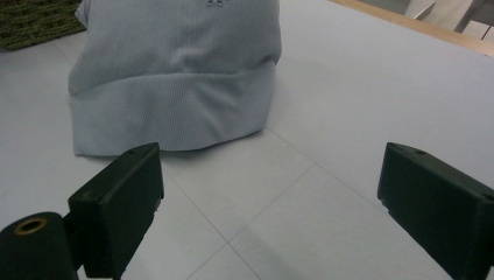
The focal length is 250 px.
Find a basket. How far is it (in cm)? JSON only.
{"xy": [36, 20], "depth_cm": 30.2}
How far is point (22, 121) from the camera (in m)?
0.228
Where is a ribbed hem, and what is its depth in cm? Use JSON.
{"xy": [185, 111], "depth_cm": 18.4}
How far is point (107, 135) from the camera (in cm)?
19.4
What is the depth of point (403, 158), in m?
0.080
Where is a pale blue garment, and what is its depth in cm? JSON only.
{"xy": [171, 78], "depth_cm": 17.5}
